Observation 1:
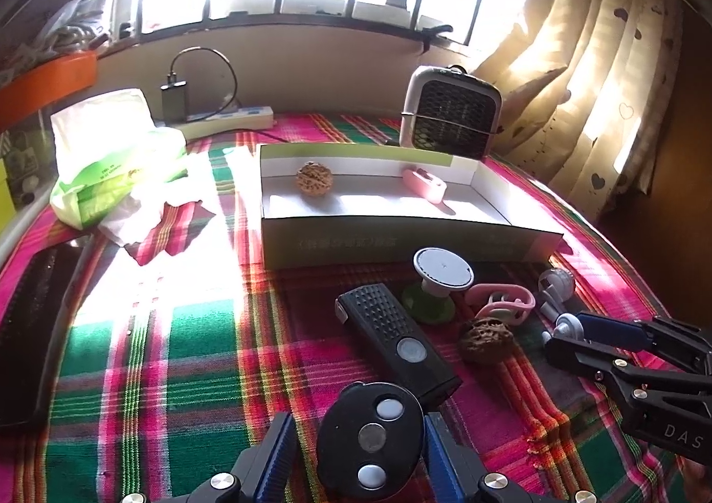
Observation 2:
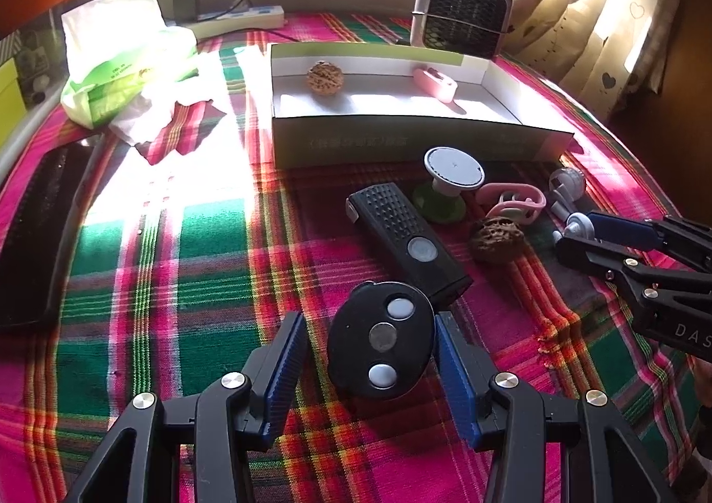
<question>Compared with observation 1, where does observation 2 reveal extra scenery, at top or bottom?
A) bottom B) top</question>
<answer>A)</answer>
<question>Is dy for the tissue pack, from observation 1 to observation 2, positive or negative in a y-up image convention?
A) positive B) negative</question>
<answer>A)</answer>
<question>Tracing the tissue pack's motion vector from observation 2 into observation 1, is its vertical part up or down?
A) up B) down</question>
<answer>B)</answer>
